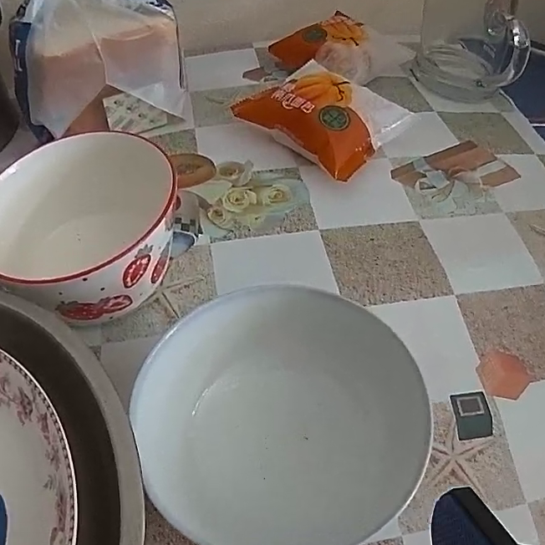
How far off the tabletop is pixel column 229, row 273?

About 0.0 inches.

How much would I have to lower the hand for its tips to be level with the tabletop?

About 3.8 inches.

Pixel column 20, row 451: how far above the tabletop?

About 1.4 inches.

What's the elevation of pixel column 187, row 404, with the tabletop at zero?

About 1.2 inches.

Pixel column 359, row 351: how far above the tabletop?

About 1.6 inches.

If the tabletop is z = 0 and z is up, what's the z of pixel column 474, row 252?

About 0.0 inches.

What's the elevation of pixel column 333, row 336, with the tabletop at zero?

About 1.6 inches.

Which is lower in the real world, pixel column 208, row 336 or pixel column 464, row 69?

Pixel column 464, row 69.

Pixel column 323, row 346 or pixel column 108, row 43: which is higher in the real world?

Pixel column 108, row 43.

